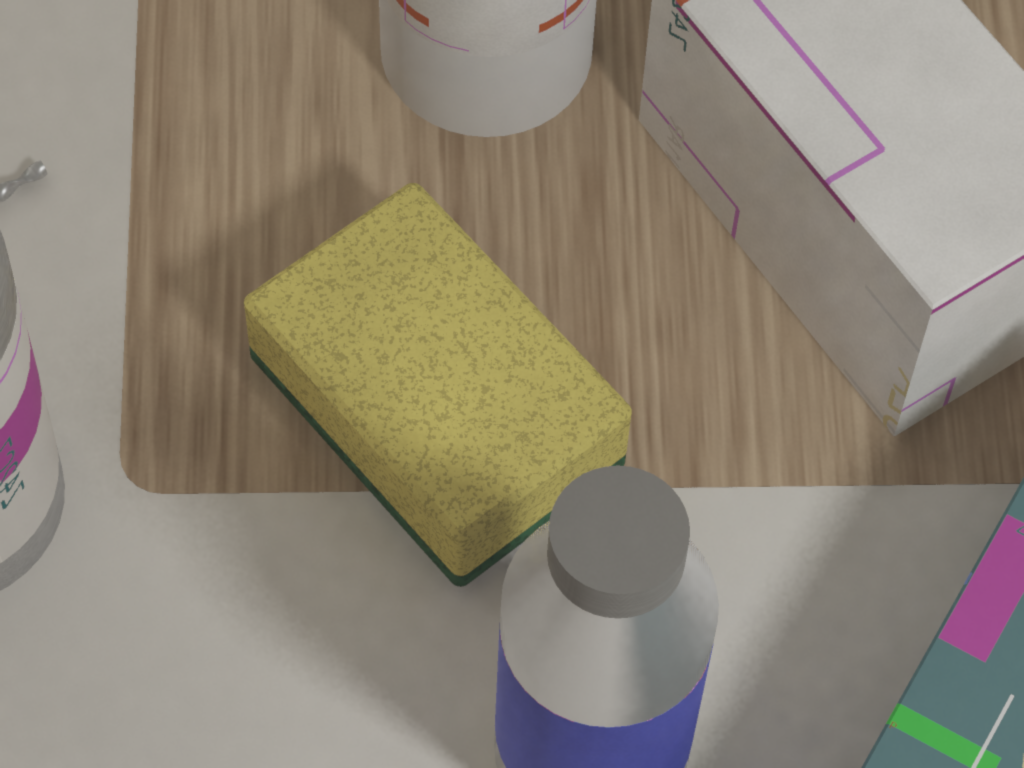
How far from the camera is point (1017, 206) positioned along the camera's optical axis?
743mm

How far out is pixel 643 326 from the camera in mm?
806

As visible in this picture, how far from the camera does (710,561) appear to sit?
0.78m

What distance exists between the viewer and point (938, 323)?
29.16 inches

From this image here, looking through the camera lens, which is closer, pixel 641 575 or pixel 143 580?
pixel 641 575

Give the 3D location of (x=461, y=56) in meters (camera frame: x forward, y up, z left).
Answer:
(0.799, 0.087, 0.013)

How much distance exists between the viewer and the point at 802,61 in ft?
2.50

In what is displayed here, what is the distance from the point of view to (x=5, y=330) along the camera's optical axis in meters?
0.68

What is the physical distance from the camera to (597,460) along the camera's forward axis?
76.7cm

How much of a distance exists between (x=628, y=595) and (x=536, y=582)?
32 mm

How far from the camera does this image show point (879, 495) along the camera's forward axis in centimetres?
78.5

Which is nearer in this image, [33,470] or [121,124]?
[33,470]

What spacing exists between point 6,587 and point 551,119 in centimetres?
20.1

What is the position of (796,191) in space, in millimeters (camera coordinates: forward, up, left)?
(765, 49, -73)

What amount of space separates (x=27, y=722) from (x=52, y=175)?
16.0 centimetres

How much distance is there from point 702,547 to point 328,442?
0.333 feet

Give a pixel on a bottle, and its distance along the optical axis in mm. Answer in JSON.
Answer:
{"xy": [605, 630], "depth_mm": 645}

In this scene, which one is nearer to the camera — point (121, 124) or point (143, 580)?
point (143, 580)
